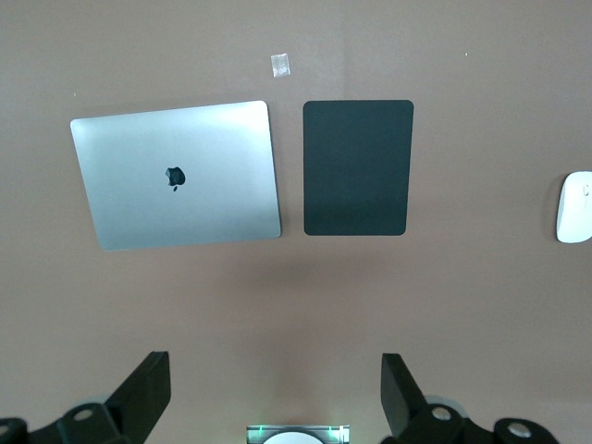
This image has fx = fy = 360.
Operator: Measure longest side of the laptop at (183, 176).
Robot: 302 mm
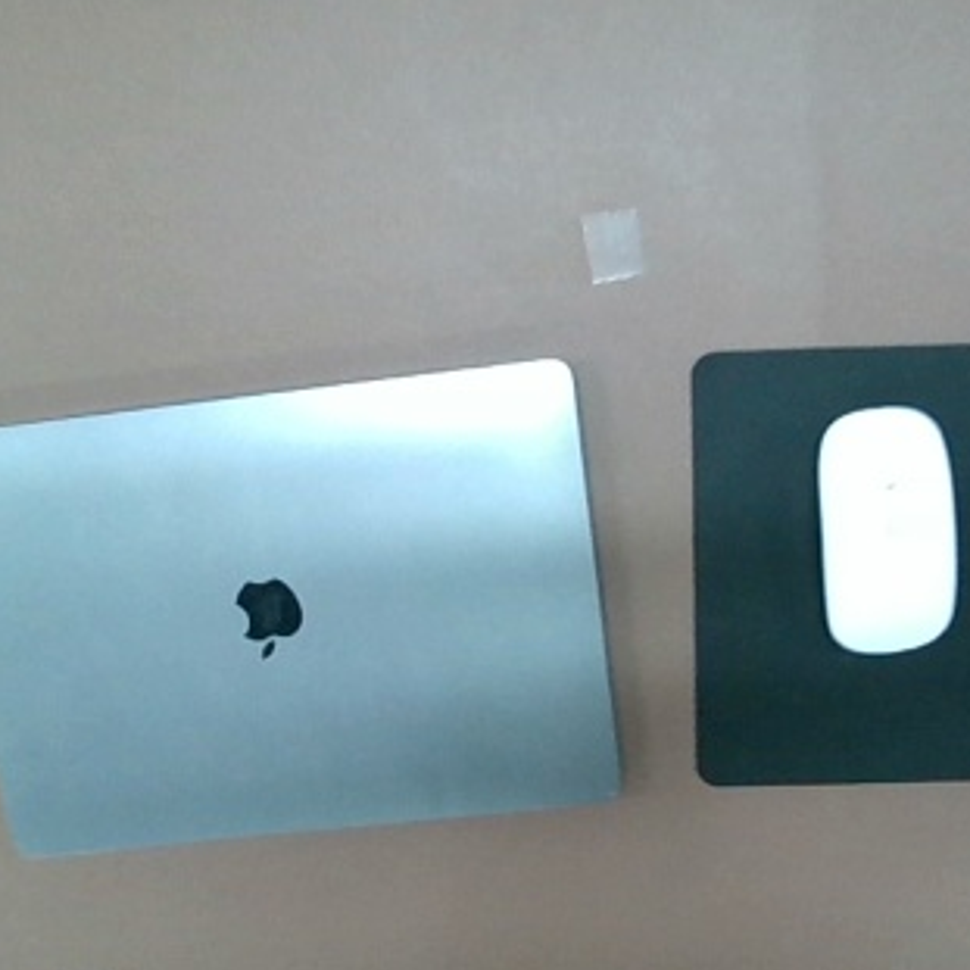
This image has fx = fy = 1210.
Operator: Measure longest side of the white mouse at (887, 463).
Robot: 116 mm
